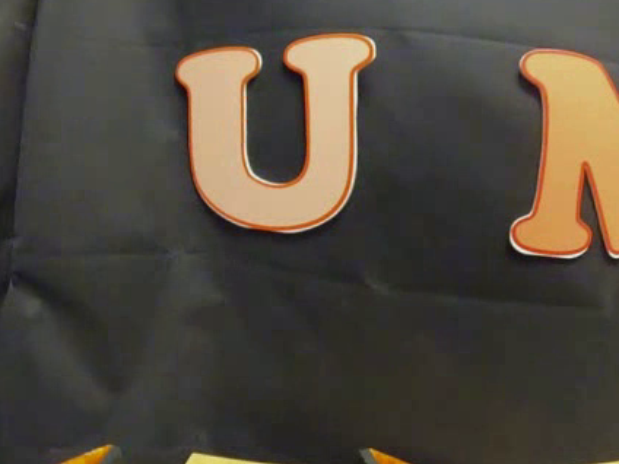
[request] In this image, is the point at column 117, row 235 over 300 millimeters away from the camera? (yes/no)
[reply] yes
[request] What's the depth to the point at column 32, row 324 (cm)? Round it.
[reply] approx. 71 centimeters
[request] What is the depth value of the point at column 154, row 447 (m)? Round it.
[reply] approx. 0.73 meters
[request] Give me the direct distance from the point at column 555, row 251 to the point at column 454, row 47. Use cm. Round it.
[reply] approx. 38 centimeters
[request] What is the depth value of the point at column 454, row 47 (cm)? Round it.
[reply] approx. 65 centimeters
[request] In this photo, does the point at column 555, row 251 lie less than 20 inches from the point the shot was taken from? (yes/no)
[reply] no
